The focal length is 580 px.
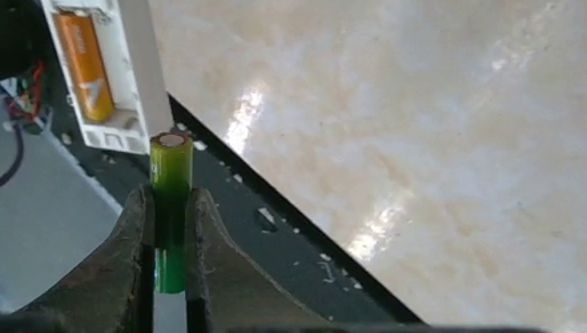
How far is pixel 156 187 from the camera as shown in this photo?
12.9cm

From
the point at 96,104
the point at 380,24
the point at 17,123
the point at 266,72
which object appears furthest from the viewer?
the point at 17,123

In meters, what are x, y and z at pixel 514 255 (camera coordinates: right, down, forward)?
(0.099, 0.040, 0.288)

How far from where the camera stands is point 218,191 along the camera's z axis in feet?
1.27

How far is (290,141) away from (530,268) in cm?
13.3

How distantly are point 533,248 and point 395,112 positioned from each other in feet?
0.28

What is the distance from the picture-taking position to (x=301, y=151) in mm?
334

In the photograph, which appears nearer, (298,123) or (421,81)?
(421,81)

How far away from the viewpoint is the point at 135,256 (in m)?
0.09

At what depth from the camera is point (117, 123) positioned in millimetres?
198

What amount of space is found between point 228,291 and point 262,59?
0.25m

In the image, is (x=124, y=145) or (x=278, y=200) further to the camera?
(x=278, y=200)

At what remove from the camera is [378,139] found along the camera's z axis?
0.989 ft

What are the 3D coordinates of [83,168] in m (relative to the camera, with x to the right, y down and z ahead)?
(-0.177, 0.003, 0.465)

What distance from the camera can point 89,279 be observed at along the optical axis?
83 mm

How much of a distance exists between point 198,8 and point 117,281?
10.82 inches

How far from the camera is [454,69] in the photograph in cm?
26.5

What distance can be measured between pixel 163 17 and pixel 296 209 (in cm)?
14.6

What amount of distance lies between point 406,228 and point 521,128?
82 millimetres

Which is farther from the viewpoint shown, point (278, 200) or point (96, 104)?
point (278, 200)

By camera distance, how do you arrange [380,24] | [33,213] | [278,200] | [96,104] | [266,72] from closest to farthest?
[96,104], [380,24], [266,72], [278,200], [33,213]

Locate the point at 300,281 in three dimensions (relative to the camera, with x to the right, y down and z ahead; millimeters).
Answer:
(2, 72, 375)

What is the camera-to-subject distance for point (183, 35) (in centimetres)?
34.9
